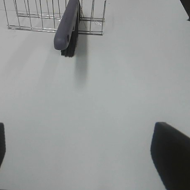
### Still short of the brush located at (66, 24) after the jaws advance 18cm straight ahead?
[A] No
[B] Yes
B

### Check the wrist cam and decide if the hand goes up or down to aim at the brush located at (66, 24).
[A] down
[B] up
B

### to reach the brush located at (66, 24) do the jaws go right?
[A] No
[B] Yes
A

